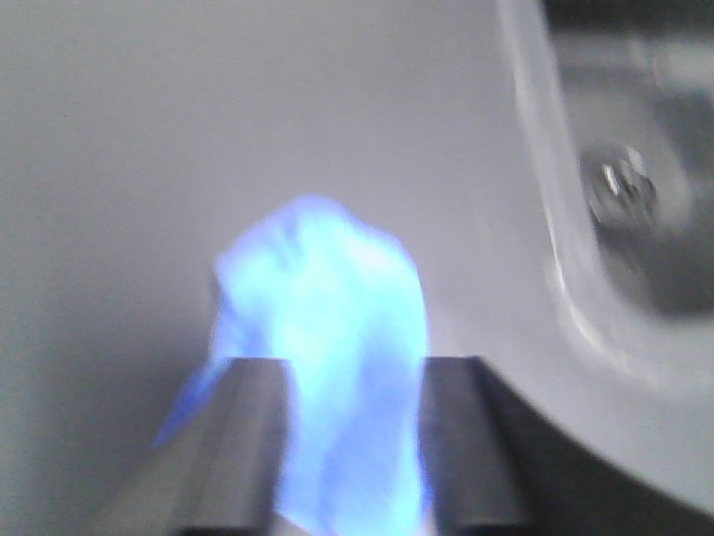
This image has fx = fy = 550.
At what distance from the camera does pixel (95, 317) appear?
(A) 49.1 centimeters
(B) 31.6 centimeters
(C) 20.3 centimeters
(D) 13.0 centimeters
(C) 20.3 centimeters
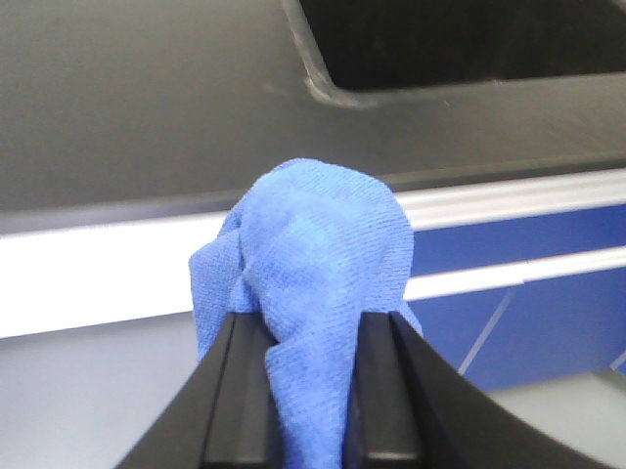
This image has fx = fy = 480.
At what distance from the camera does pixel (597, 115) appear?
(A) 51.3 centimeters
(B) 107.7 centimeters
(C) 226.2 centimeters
(A) 51.3 centimeters
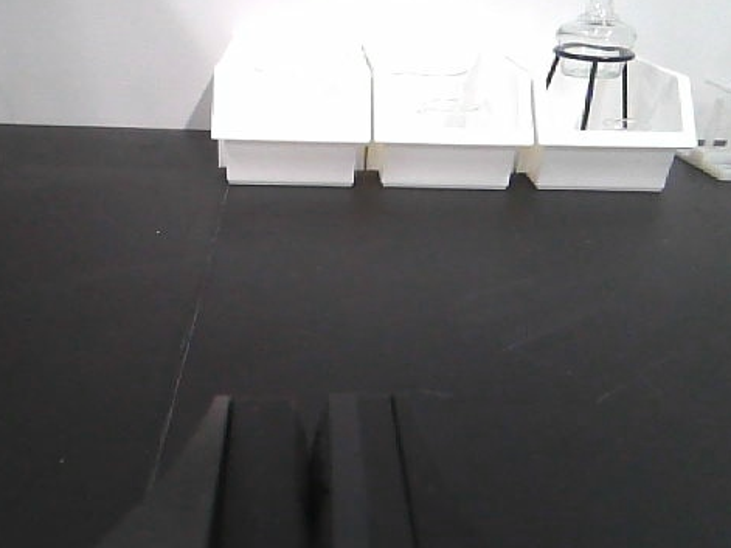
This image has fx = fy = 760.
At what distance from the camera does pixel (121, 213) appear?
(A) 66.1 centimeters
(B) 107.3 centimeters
(A) 66.1 centimeters
